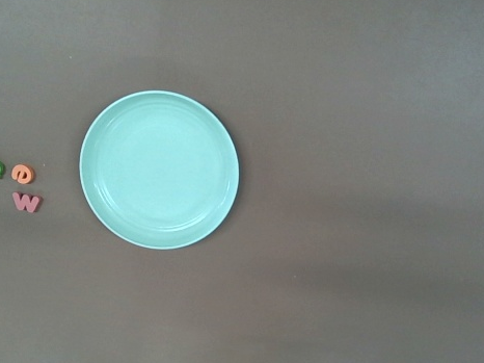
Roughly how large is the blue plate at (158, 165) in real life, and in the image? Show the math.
Physical span ≈ 19.8 cm
Edge pixels: (80, 170), (238, 170)
Span in pixels = 238 - 80 = 158 px
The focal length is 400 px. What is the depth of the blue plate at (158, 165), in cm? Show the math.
Distance = focal length × physical span / span in pixels = 400 × 19.8 / 158 = 50.1 cm
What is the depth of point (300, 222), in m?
0.539
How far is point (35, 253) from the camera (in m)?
0.575
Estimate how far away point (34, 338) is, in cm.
62.7
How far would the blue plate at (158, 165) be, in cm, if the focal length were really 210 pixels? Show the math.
Distance = focal length × physical span / span in pixels = 210 × 19.8 / 158 = 26.3 cm
